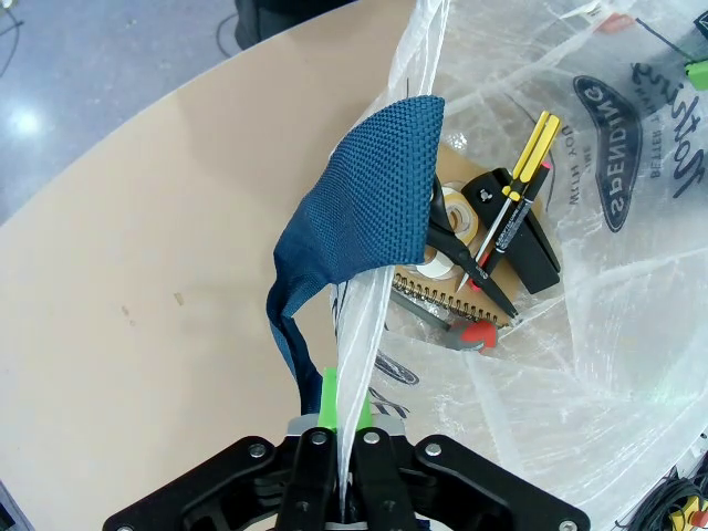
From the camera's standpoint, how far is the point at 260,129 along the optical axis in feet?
1.201

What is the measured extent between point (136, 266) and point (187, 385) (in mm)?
129

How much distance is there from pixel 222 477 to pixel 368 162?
0.086 m

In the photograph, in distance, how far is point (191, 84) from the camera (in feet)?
1.182

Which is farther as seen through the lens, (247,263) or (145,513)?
(247,263)

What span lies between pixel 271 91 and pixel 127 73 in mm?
1252

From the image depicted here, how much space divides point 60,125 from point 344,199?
1635mm

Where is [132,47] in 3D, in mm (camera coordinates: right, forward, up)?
(-880, 1156, 916)

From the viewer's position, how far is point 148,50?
1164mm

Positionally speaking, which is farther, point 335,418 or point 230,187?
point 230,187

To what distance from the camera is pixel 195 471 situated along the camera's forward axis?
0.086 metres

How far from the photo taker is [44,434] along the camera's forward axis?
1.107ft

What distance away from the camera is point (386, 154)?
9.5 cm

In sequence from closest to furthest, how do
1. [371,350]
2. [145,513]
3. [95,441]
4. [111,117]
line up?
[145,513], [371,350], [95,441], [111,117]

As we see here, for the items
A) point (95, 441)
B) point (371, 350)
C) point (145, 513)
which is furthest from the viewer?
point (95, 441)

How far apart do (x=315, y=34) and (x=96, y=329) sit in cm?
38.5

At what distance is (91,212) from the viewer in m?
0.350

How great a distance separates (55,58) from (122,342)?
1637 mm

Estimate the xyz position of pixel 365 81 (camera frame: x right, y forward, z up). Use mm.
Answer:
(3, 370, 208)

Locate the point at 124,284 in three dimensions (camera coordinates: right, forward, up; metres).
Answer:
(-0.239, 0.353, 0.002)

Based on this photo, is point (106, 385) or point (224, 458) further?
point (106, 385)

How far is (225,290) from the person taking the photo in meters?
0.362

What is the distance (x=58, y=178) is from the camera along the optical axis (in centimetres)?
34.6
